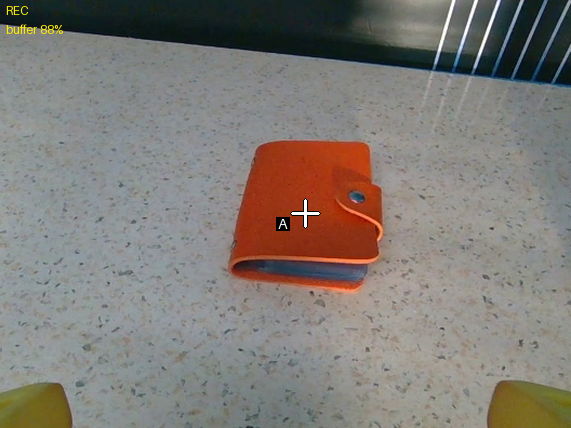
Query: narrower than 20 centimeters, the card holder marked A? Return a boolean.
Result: true
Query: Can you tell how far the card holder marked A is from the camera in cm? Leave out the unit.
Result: 23.4
